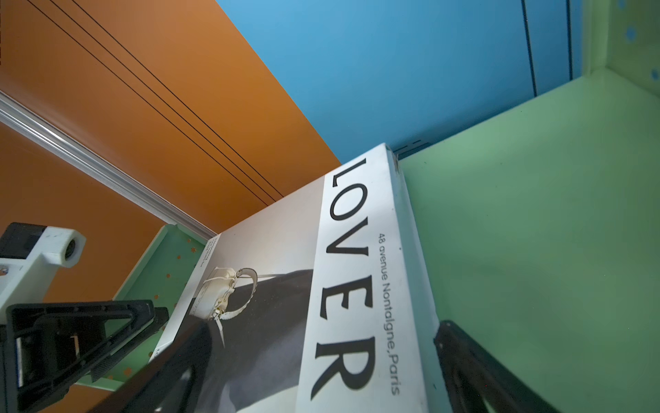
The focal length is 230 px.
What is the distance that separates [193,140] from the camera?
547mm

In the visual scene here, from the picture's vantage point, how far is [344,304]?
128 mm

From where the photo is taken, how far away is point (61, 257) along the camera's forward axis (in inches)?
8.60

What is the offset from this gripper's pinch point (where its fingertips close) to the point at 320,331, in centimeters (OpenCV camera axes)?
(-0.2, 1.6, 3.1)

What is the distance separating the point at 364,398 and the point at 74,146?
891 millimetres

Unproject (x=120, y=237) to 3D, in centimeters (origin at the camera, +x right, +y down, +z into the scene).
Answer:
(-59.3, 9.7, 67.6)

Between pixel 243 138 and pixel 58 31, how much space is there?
348 millimetres

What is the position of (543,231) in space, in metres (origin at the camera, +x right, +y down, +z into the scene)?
(0.123, 0.015, 0.129)

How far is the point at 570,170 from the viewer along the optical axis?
0.138 metres

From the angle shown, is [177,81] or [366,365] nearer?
[366,365]

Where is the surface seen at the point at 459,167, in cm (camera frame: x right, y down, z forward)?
(11.0, -2.6, 18.6)

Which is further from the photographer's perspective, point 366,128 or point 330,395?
point 366,128

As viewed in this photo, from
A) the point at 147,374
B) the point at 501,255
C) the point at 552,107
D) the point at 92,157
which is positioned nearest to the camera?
the point at 147,374

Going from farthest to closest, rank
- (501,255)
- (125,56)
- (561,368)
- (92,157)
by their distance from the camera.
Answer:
(92,157) → (125,56) → (501,255) → (561,368)

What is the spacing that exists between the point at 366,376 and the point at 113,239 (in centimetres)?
84.0

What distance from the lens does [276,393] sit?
0.414ft

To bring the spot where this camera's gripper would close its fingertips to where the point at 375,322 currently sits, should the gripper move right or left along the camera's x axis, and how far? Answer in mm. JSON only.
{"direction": "right", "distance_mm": 25}

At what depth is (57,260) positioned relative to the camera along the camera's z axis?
0.217 metres

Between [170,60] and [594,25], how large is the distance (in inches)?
21.13

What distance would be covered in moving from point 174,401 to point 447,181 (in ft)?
0.659

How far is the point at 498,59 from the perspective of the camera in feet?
1.063

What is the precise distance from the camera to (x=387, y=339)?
0.104 metres

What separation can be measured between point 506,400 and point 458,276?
3.44 inches

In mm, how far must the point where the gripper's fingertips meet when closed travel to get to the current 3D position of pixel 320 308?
41

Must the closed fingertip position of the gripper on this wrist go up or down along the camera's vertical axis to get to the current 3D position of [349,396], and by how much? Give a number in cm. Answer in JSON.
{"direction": "down", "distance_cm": 2.8}

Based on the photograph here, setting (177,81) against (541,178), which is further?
(177,81)

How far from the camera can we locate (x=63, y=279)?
0.570m
